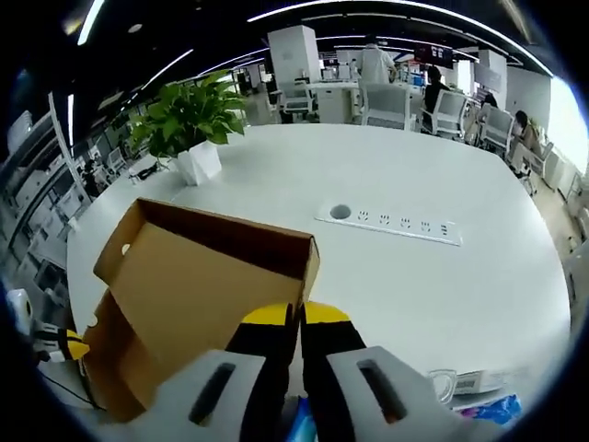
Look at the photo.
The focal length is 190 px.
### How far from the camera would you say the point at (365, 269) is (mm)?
About 273mm.

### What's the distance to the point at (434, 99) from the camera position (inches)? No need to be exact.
About 55in.

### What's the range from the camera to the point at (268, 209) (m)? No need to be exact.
About 0.41m.

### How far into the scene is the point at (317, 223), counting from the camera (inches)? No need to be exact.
About 14in.

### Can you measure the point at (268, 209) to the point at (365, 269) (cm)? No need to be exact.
About 24cm.

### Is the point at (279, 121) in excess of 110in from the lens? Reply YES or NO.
YES.

